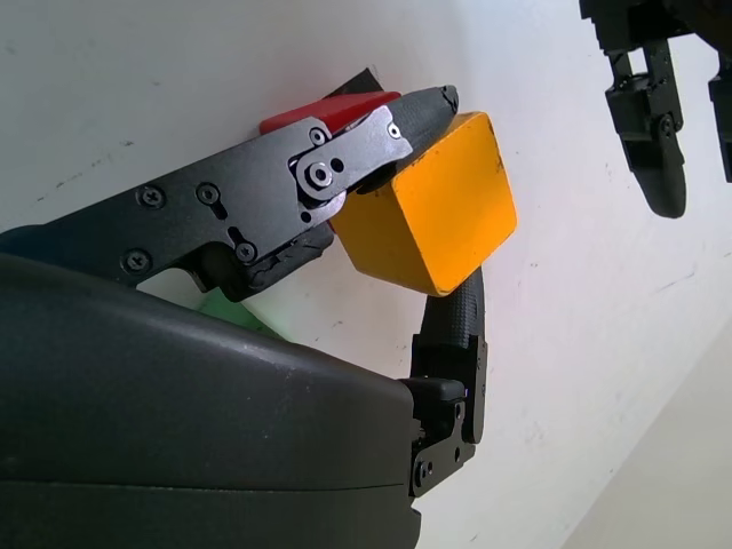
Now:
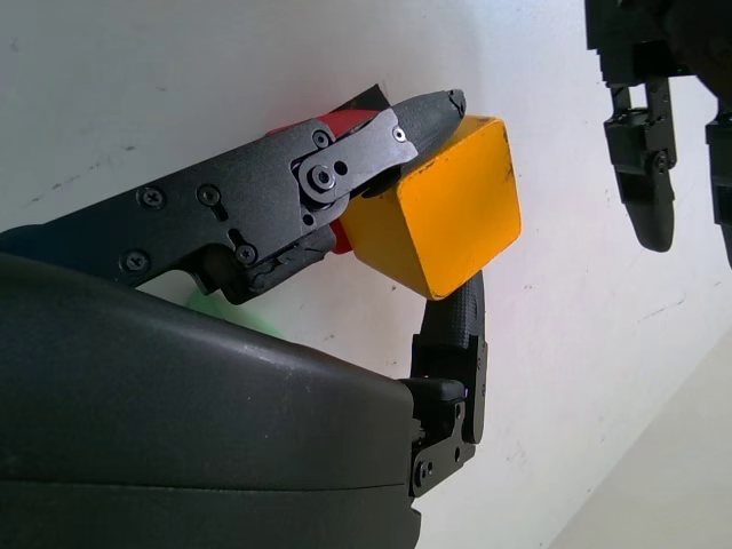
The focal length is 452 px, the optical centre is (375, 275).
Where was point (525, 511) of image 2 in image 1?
[546, 494]
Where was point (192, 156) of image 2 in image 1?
[189, 150]
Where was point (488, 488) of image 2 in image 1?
[507, 472]
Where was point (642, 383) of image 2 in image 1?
[657, 360]
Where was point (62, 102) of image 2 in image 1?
[58, 104]
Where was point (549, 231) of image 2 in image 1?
[551, 209]
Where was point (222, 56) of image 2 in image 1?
[211, 50]
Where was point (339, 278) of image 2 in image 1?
[342, 266]
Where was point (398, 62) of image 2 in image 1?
[387, 46]
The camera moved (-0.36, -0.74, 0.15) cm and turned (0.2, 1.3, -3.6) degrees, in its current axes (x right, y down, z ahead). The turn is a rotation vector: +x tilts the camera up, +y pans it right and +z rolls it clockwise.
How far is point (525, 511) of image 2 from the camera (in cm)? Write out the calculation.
Match in image 1: (546, 494)
Lens distortion: small
Without the rotation = (546, 494) rotated by (-0.2, -1.3, 3.6) degrees = (521, 504)
Disparity in y = 504 - 511 = -7 px, too small to triangulate
Depth ≈ 48.9 cm
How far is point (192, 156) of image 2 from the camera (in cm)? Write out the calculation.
Match in image 1: (189, 150)
Lens distortion: small
Without the rotation = (189, 150) rotated by (-0.2, -1.3, 3.6) degrees = (185, 139)
Disparity in y = 139 - 156 = -17 px
Pixels from centre = 139 - 275 = -136 px
Depth = (focal length · move down - pixels from centre · move ahead) / disparity = (452 · (-0.74) - (-136) · 0.15) / (-17) = (-334.48 - (-20.4)) / (-17) = -314.08 / (-17) = 18.5 cm
